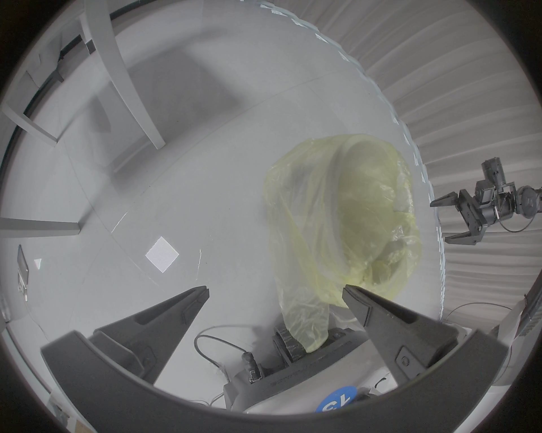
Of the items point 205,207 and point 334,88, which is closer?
point 205,207

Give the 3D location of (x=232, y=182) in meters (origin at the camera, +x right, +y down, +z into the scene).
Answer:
(-0.091, -0.084, 0.345)

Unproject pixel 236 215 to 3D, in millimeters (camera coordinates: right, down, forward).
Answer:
(-81, -5, 345)

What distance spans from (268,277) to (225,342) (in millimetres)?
226

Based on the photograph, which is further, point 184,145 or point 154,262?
point 184,145

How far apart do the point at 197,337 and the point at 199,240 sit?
266mm

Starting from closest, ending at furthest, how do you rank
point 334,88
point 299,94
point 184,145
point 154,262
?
point 154,262 < point 184,145 < point 299,94 < point 334,88

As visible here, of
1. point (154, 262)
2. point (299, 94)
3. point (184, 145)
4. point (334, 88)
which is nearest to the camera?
point (154, 262)

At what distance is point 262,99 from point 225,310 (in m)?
0.61

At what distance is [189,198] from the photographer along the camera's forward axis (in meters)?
0.31

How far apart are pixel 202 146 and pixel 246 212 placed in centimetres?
20.1

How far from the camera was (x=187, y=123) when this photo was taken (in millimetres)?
309

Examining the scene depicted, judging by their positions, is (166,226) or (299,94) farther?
(299,94)

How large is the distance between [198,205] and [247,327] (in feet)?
1.13

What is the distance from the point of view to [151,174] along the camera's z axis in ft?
0.92

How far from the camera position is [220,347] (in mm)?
309

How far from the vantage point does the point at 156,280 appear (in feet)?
0.90

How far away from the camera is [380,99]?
654 millimetres

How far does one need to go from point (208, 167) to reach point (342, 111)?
1.920 feet

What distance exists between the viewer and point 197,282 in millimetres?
307

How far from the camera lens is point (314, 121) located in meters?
0.44

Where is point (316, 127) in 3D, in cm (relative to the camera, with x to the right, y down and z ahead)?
(15.5, -30.4, 43.8)

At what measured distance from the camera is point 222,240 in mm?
332
